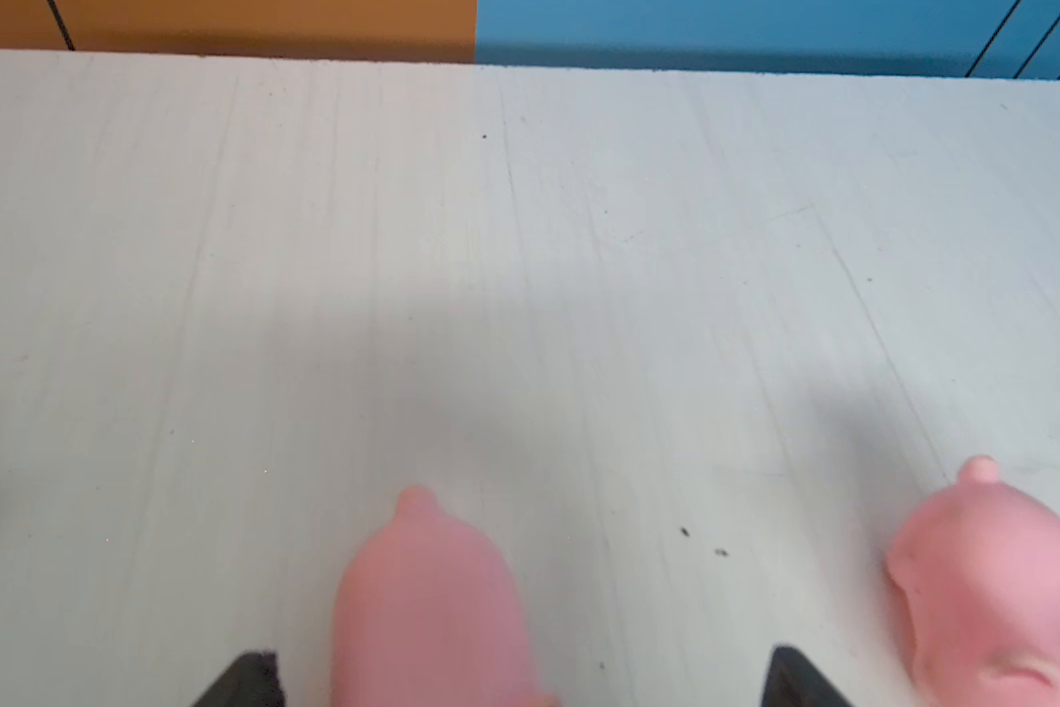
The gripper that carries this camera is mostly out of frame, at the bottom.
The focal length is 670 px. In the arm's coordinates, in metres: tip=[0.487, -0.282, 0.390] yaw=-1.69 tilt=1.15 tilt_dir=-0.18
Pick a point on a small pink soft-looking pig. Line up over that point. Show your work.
Small pink soft-looking pig: pixel (1040, 689)
Where the gripper would land: (514, 692)
Offset right in the picture ≈ 0.081 m
Offset up in the picture ≈ 0.001 m
Picture right, in the arm's axes = (cos(yaw), sin(yaw)) = (cos(-1.69), sin(-1.69)) = (-0.119, -0.993)
Picture up, in the arm's axes = (-sin(yaw), cos(yaw)) = (0.993, -0.119)
Move = offset right × picture right + offset up × picture up = 0.081 × (-0.119, -0.993) + 0.001 × (0.993, -0.119) = (-0.009, -0.081) m
New position = tip + move = (0.487, -0.282) + (-0.009, -0.081) = (0.478, -0.363) m
Length of the move = √((-0.009)² + (-0.081)²) = 0.081 m
Lined up before the move (within 0.02 m)? 0.081 ≥ 0.02, so no
